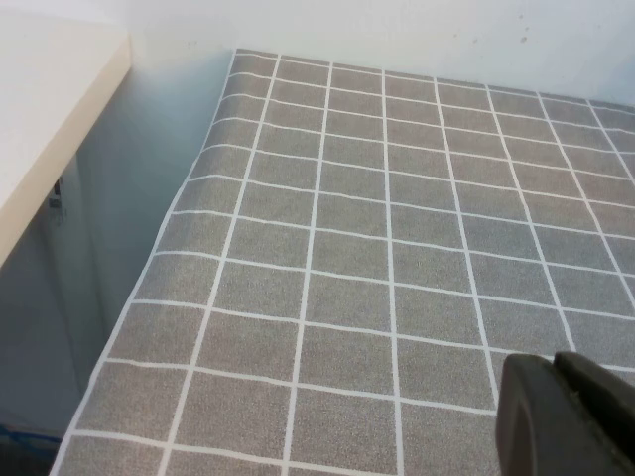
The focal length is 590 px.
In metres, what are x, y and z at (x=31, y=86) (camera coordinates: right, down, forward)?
(-0.246, -0.131, 0.512)

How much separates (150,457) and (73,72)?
398 mm

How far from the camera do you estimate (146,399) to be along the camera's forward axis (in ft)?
0.940

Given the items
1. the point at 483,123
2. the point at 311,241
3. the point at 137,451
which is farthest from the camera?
the point at 483,123

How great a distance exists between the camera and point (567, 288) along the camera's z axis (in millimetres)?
400

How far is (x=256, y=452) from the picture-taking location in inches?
10.76

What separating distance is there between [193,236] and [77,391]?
0.665 m

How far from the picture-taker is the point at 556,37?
59.8 cm

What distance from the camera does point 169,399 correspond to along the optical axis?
0.288m

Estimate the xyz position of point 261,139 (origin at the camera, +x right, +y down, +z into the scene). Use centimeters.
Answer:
(-4.7, -8.4, 49.2)

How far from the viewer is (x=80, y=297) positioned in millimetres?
791

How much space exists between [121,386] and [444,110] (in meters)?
0.408

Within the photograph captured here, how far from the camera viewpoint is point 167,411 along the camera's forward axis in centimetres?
28.3

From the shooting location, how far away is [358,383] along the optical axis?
0.314 m

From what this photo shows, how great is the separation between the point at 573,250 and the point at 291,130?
0.801 ft

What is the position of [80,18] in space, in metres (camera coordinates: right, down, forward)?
(-0.243, -0.227, 0.613)

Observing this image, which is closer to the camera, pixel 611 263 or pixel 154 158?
pixel 611 263

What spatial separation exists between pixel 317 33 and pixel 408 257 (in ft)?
1.004

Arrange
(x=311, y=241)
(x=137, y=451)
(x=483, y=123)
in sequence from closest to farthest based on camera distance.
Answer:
(x=137, y=451), (x=311, y=241), (x=483, y=123)

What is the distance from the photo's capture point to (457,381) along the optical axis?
0.326 metres

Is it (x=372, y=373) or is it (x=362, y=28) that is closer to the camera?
(x=372, y=373)

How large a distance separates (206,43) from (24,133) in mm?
226

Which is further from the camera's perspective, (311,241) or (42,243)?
(42,243)
